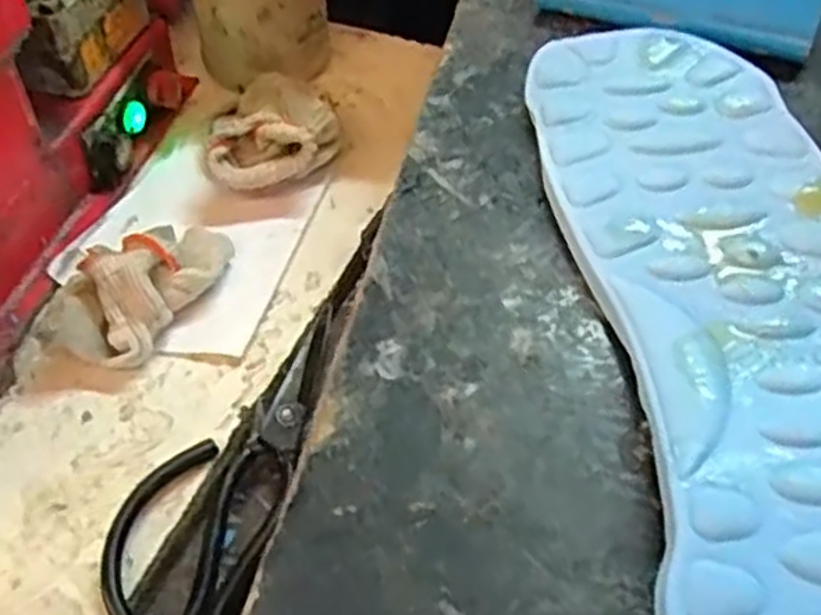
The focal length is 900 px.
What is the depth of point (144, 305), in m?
0.46
